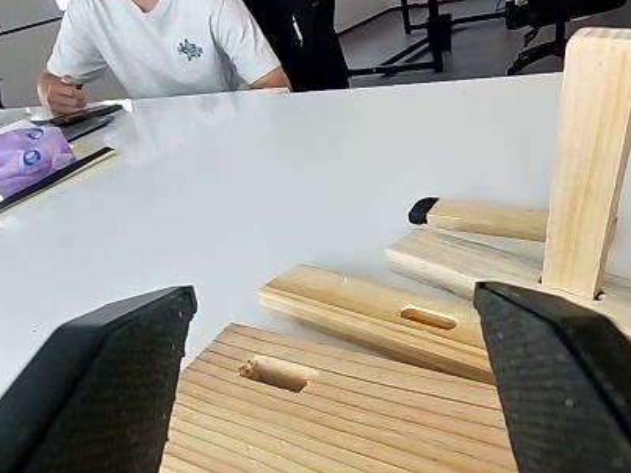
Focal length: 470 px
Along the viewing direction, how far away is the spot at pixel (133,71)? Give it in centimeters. Around 116.1 centimetres.
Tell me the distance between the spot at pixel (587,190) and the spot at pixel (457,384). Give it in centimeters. Around 9.6 centimetres.
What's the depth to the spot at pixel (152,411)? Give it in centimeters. Around 7.8 centimetres.
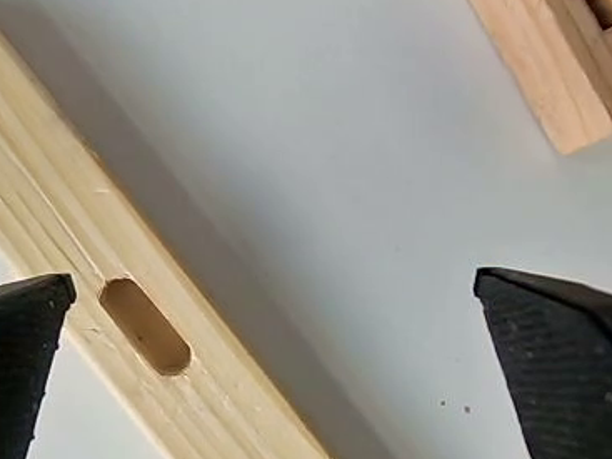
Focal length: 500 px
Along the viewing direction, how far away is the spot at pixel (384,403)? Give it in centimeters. Around 15.9 centimetres.
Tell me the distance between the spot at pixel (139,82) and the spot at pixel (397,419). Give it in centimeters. Around 13.0 centimetres.
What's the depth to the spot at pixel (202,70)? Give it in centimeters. Around 15.5 centimetres.
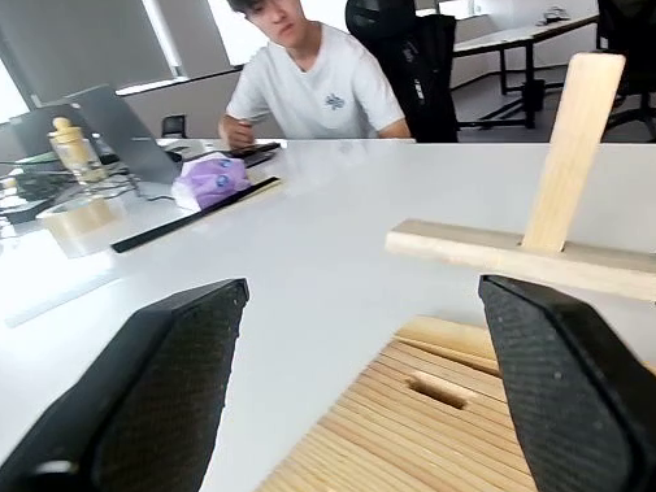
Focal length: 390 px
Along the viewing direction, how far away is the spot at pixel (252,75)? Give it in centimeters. Around 123.5 centimetres.
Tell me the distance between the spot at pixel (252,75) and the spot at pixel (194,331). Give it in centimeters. Around 129.2 centimetres.
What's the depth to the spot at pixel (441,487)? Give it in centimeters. Around 17.1 centimetres.
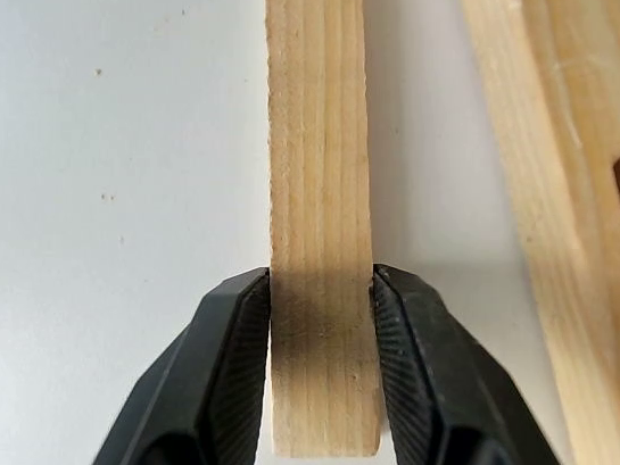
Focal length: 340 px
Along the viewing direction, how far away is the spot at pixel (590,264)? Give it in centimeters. Around 8.6 centimetres.
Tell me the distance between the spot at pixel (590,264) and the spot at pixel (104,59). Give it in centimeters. Around 15.8 centimetres.
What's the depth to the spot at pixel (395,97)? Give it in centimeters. Around 12.0 centimetres.
